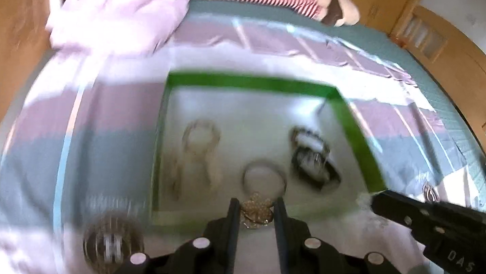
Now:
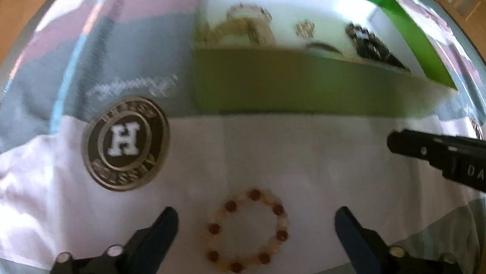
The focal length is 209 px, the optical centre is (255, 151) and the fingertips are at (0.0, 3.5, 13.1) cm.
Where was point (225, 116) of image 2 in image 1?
[182, 237]
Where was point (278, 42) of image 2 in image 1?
[224, 164]
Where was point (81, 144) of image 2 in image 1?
[81, 247]
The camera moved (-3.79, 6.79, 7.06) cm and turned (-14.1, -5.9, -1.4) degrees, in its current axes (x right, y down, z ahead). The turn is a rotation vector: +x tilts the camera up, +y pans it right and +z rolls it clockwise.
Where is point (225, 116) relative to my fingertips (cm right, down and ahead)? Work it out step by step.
Same point in image 1: (182, 237)
Lens distortion: too large to triangulate
Depth ≈ 16.6 cm
Right of the camera = (x − centre x) × depth ÷ focal length = (225 − 255) × 16.6 ÷ 209 = -2.4 cm
Down from the camera = (y − centre y) × depth ÷ focal length = (116 − 151) × 16.6 ÷ 209 = -2.8 cm
From the fingertips = (right, down, depth) − fingertips = (-2.4, -2.8, 16.6) − (0.0, 3.5, 13.1) = (-2.4, -6.3, 3.5) cm
Between the fingers? no
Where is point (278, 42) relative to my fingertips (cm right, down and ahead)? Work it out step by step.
Same point in image 1: (224, 164)
Lens distortion: too large to triangulate
Depth ≈ 20.7 cm
Right of the camera ≈ 2.5 cm
Down from the camera ≈ -11.9 cm
From the fingertips = (right, down, depth) − fingertips = (2.5, -11.9, 20.7) − (0.0, 3.5, 13.1) = (2.5, -15.4, 7.6) cm
Between the fingers? no
